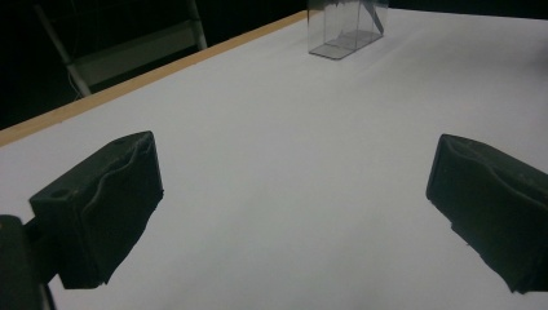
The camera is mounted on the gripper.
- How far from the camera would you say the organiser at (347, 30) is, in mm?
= 387
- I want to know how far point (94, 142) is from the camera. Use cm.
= 30.0
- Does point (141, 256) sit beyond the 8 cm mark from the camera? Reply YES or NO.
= YES.
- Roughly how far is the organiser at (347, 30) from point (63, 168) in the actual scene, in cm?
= 37.7
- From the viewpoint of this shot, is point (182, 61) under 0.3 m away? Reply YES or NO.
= NO.
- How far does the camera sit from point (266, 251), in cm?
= 18.2
